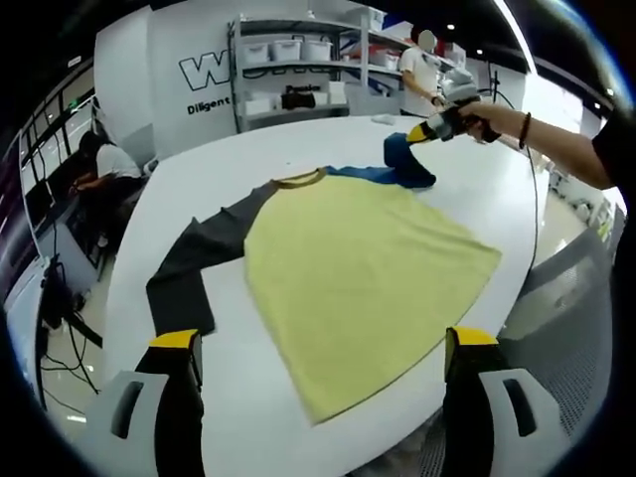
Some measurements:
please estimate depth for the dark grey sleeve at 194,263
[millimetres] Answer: 274
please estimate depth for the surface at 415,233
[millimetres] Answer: 321
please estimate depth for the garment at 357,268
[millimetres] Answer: 271
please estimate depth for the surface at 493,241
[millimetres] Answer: 302
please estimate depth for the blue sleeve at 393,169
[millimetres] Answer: 466
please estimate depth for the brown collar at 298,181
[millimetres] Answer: 455
